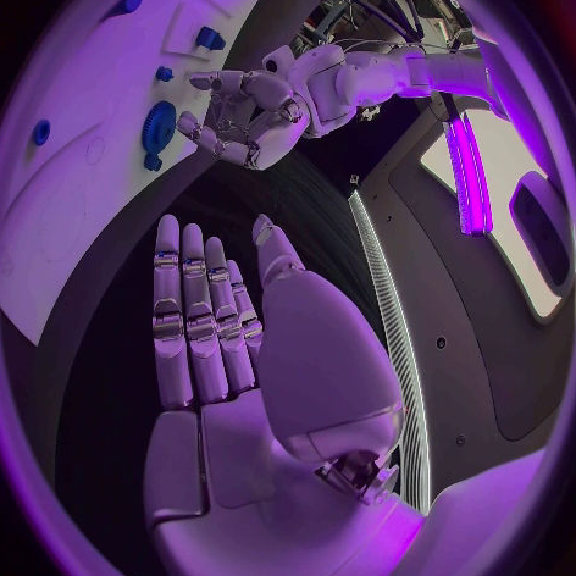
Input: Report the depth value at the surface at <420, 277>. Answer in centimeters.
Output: Roughly 145.3 cm
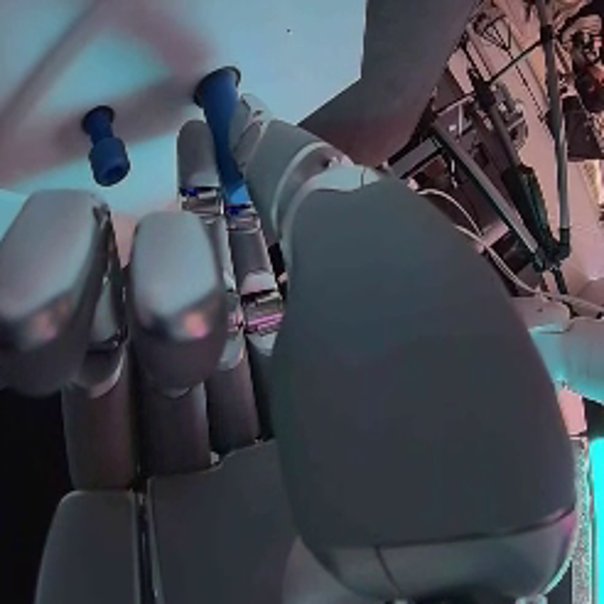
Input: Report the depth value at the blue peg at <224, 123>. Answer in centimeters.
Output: Roughly 11.4 cm
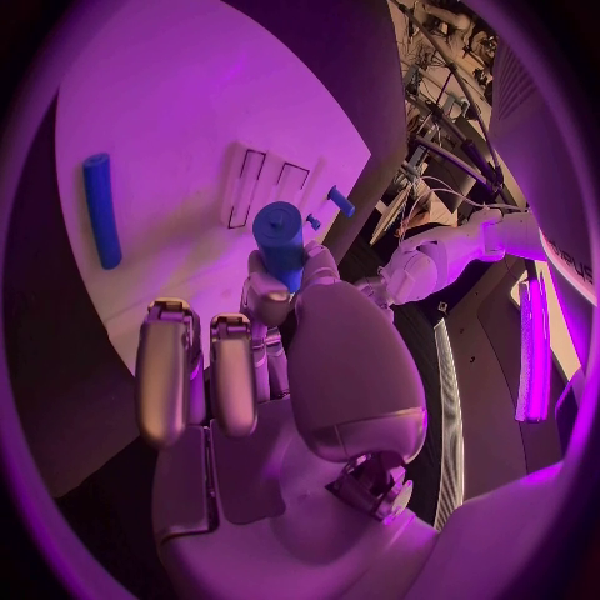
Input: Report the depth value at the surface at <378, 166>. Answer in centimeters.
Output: Roughly 33.6 cm
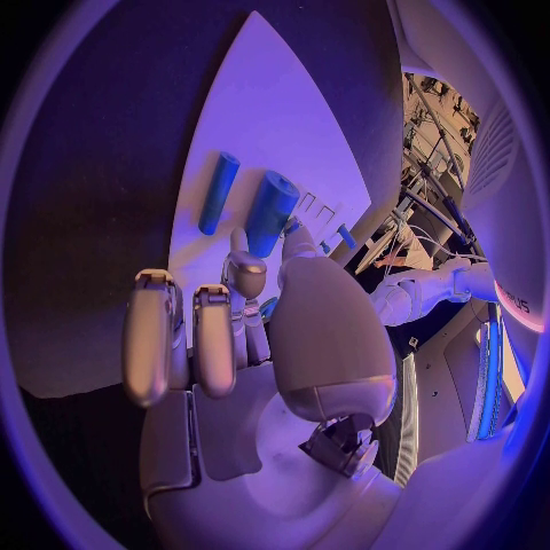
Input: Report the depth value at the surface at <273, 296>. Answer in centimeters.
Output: Roughly 35.8 cm
